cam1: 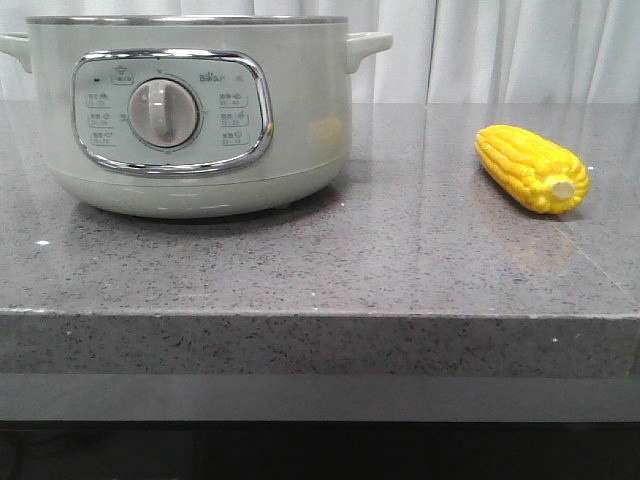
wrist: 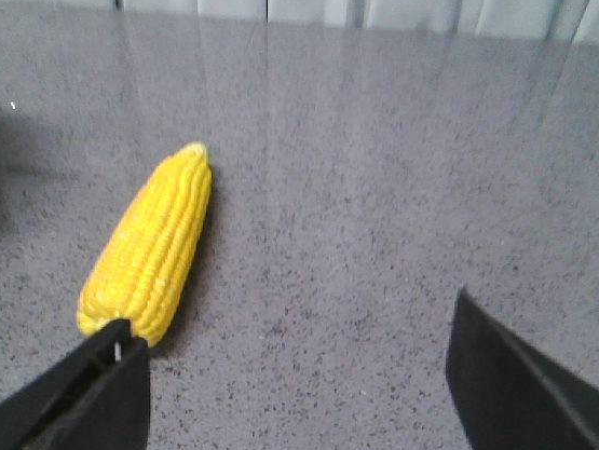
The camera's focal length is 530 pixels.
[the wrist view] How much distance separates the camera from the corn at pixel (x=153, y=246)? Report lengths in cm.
30.2 cm
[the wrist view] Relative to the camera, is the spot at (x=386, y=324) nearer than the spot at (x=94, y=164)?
yes
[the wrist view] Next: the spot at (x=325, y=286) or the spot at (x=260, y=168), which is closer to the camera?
the spot at (x=325, y=286)
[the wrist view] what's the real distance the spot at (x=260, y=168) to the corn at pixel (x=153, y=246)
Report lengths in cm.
15.8 cm
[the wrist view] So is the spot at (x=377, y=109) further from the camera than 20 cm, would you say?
yes
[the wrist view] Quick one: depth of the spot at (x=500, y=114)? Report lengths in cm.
52.5 cm
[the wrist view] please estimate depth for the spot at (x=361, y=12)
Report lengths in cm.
67.6 cm
